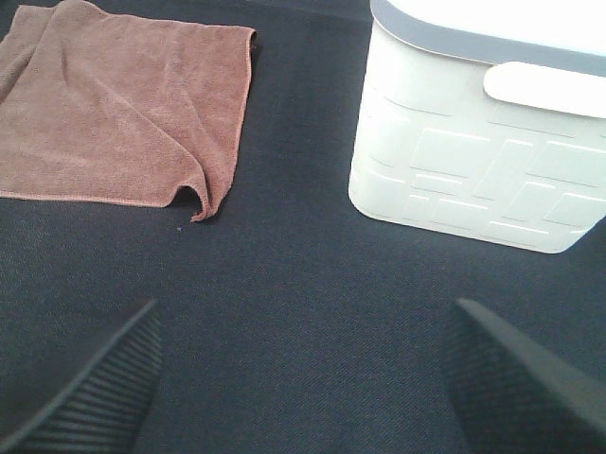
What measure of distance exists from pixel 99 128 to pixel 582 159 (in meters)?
0.45

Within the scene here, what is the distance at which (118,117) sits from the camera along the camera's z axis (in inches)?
20.24

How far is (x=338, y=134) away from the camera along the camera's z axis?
52.7cm

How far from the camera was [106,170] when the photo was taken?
46.6 centimetres

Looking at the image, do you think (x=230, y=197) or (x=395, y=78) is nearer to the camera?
(x=395, y=78)

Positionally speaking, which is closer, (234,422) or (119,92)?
(234,422)

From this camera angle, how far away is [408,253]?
1.423 feet

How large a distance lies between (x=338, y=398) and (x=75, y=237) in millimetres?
260

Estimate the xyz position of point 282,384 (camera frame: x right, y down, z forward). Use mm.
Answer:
(-15, 129, 352)

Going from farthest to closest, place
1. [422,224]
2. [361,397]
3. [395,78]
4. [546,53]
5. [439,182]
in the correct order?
[422,224] > [439,182] > [361,397] > [395,78] > [546,53]

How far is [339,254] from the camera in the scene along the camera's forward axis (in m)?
0.43

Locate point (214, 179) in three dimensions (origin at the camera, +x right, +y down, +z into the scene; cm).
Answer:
(-8.8, -3.1, 47.0)

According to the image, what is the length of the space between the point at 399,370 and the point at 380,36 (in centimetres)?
24.4

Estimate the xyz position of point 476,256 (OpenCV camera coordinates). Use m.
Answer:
(0.160, 0.043, 0.438)

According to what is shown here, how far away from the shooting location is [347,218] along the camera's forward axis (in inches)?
17.89

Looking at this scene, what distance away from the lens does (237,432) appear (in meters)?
0.33

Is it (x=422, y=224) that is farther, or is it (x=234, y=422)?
(x=422, y=224)

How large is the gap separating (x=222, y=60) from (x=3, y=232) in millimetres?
317

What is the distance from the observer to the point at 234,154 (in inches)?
19.43

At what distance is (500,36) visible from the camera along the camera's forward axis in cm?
28.1

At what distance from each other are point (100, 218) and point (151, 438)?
200 mm

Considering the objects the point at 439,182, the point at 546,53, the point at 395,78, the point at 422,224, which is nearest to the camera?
the point at 546,53

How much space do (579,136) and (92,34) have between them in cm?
56.2
